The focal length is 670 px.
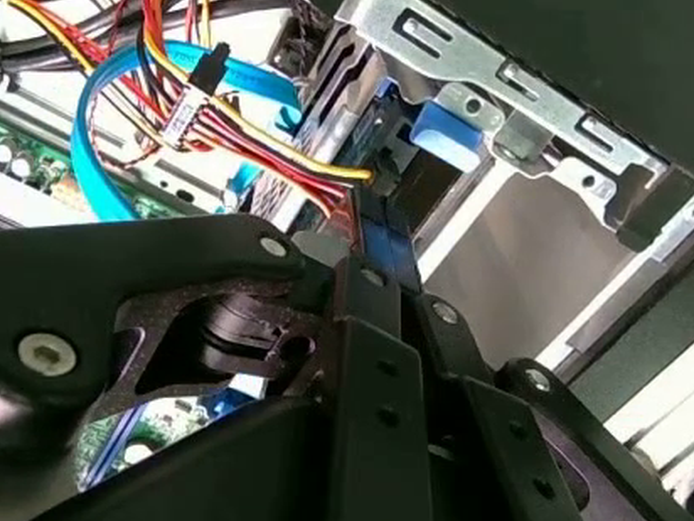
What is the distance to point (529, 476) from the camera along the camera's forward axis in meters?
0.087

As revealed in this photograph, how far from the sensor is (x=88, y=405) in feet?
0.227

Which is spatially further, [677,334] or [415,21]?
[677,334]

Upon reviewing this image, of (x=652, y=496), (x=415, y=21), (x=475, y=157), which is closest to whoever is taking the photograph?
(x=652, y=496)

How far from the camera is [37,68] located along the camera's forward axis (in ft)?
0.816

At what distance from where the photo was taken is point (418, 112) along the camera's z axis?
163 mm

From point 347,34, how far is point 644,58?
0.390 feet

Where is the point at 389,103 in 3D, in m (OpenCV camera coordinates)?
(0.010, -0.038, 0.164)

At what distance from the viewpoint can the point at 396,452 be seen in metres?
0.079

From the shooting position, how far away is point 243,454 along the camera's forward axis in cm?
7.7

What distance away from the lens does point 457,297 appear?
0.291m

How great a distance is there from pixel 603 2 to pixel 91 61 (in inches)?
6.49

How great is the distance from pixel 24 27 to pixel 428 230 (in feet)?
0.669

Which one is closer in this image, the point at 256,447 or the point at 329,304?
the point at 256,447

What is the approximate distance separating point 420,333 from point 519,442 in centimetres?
3.4

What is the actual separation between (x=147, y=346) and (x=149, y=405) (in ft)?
1.020

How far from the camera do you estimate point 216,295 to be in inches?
4.12

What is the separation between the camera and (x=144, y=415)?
389 millimetres

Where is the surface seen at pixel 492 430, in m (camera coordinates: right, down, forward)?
(0.020, 0.023, 0.092)

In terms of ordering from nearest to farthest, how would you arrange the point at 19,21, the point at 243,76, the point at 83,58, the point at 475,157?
1. the point at 475,157
2. the point at 243,76
3. the point at 83,58
4. the point at 19,21

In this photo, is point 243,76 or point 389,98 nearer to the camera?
point 389,98

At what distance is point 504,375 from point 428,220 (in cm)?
6.4

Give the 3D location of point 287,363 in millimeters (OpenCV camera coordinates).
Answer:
(-10, 18, 116)
